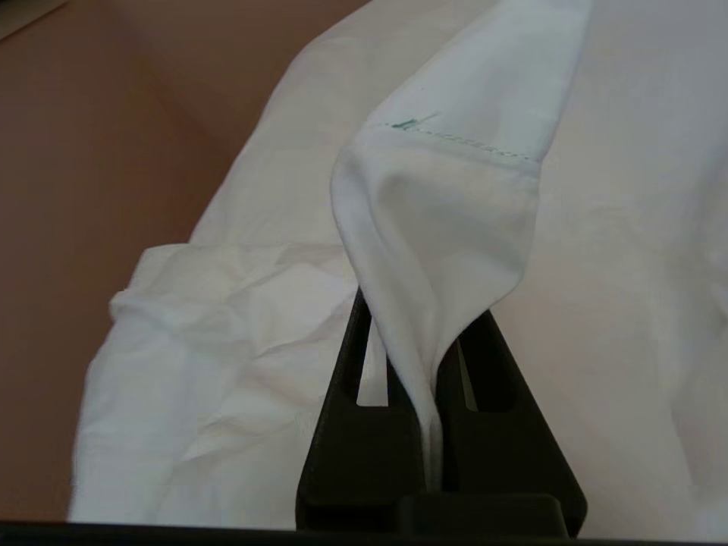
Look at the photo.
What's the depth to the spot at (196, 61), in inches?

81.4 inches

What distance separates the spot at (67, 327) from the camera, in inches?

57.2 inches

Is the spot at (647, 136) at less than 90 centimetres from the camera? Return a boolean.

true

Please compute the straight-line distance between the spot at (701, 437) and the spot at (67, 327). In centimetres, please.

159.6 centimetres

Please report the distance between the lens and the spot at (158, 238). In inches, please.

73.9 inches

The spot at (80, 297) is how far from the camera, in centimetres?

152.2 centimetres

